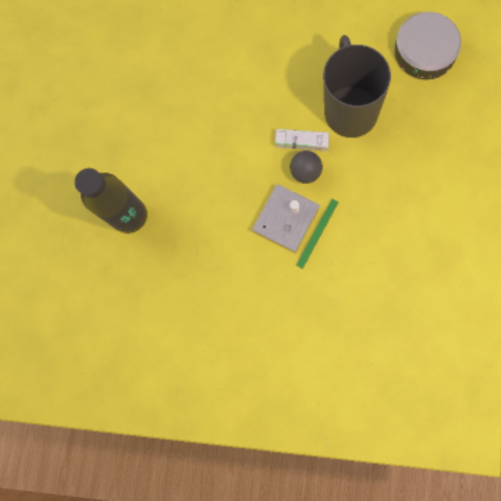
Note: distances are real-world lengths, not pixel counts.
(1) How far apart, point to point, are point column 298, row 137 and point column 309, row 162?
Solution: 5.3 cm
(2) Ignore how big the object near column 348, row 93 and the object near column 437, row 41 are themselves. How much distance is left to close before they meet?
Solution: 5.4 cm
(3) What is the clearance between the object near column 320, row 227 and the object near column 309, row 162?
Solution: 3.1 cm
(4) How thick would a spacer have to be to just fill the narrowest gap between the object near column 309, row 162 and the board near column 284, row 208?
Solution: 1.4 cm
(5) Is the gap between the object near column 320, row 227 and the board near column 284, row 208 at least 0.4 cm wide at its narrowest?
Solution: yes
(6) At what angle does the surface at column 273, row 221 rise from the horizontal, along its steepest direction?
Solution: 1°
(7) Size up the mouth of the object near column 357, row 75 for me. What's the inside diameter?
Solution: 7.6 cm
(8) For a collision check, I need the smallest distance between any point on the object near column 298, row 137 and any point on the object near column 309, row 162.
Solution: 1.0 cm
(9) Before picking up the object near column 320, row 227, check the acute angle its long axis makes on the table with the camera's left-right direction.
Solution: 61°
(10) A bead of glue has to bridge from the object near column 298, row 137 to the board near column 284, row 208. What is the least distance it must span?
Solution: 5.4 cm
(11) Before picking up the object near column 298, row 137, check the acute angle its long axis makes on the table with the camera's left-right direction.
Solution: 6°
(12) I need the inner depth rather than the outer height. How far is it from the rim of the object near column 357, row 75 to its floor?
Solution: 10.2 cm
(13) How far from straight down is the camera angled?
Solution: 12°
